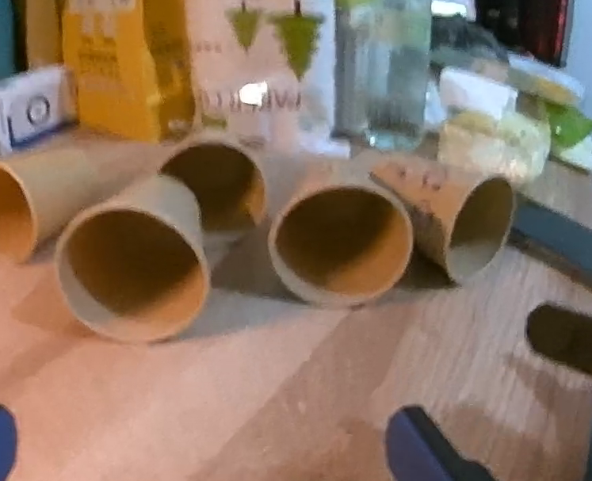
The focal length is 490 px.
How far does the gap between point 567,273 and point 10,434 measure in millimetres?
348

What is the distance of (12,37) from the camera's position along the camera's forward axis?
444 mm

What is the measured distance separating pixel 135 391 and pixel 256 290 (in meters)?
0.096

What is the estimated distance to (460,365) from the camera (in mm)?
234

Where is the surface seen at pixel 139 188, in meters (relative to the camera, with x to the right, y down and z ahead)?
(-0.080, -0.027, 0.241)

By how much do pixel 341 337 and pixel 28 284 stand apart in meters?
0.184

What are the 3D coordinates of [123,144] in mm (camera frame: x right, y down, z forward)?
(-174, -101, 470)

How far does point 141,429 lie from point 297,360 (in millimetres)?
82

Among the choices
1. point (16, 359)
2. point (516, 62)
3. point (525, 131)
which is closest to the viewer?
point (16, 359)

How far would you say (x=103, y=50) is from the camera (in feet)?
1.451

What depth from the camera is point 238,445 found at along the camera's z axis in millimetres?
181

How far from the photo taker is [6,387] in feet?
0.613

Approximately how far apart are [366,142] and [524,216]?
195mm

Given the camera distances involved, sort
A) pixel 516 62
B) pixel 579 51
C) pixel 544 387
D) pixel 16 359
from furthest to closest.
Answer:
pixel 579 51 → pixel 516 62 → pixel 544 387 → pixel 16 359

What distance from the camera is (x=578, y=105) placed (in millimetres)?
488

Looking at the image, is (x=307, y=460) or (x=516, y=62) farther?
(x=516, y=62)

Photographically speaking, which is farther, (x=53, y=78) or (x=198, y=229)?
(x=53, y=78)

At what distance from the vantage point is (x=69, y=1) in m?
0.454

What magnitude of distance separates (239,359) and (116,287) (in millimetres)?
80

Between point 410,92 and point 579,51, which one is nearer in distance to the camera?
point 410,92

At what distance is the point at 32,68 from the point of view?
1.539ft

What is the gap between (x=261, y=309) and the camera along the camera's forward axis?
0.851ft

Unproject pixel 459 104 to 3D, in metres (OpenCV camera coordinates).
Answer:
(0.157, -0.127, 0.428)
